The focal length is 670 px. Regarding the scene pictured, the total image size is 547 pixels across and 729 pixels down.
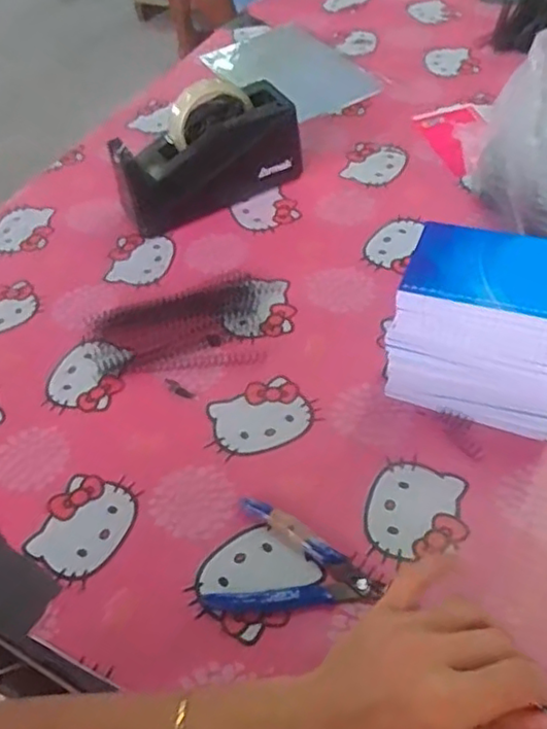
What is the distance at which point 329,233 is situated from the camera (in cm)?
72.0

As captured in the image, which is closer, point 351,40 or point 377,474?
point 377,474

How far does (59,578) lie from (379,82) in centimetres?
76.1

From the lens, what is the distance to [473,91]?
0.880 metres

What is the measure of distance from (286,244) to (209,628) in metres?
0.406

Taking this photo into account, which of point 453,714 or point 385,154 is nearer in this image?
point 453,714

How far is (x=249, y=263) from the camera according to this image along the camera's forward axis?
27.43 inches

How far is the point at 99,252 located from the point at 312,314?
0.853 feet

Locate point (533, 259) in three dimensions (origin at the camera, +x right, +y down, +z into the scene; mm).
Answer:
(188, -76, 476)

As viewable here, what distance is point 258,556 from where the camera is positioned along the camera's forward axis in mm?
487

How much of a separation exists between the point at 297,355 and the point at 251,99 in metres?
0.320

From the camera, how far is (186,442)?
1.834 ft

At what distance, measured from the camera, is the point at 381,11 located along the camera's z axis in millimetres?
1075

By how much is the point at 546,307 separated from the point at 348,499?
200 mm

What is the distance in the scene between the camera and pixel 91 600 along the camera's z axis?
19.00 inches

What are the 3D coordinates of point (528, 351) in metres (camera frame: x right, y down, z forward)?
(0.179, -0.009, 0.462)

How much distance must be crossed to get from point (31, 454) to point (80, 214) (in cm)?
34.2

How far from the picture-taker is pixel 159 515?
20.49 inches

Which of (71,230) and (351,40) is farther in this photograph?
(351,40)

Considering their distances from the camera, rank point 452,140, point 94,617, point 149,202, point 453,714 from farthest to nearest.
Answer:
point 452,140, point 149,202, point 94,617, point 453,714

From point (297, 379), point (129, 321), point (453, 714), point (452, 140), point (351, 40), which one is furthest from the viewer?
point (351, 40)

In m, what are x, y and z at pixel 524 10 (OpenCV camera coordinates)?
(0.377, -0.531, 0.985)

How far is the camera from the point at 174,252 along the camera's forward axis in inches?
28.60
